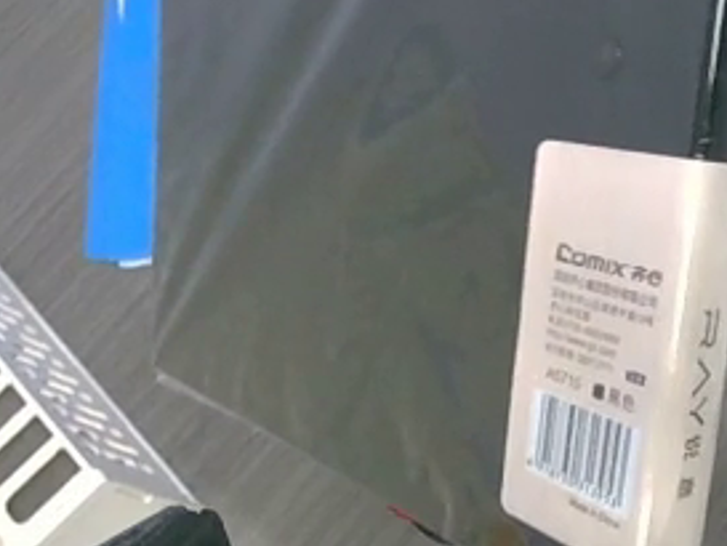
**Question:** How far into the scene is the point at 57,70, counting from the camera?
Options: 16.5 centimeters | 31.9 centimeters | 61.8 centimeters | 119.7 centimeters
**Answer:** 61.8 centimeters

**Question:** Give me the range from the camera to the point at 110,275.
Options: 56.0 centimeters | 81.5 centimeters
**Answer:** 56.0 centimeters

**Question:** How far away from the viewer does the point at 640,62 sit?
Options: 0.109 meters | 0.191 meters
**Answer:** 0.191 meters

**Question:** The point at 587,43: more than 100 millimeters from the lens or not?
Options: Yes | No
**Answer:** Yes

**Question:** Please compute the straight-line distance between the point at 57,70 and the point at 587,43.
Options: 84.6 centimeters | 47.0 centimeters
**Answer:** 47.0 centimeters

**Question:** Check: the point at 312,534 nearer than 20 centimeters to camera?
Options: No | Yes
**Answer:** No

